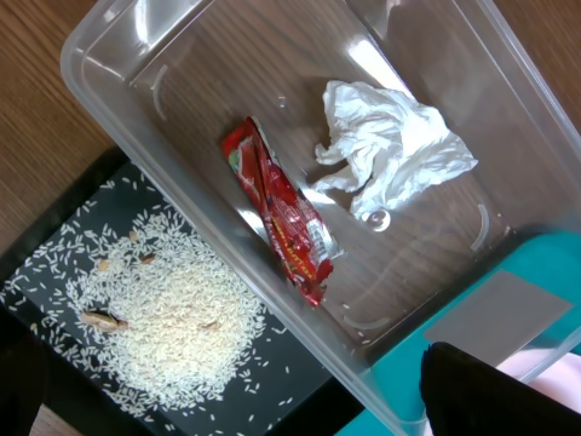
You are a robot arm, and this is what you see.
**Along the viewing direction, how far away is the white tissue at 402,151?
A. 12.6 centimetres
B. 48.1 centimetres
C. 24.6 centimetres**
C

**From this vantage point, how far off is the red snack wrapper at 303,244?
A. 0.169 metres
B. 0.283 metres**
B

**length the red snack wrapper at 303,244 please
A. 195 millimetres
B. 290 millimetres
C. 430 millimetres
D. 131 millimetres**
D

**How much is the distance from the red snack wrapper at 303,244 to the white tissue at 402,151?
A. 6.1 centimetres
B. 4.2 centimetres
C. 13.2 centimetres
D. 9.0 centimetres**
D

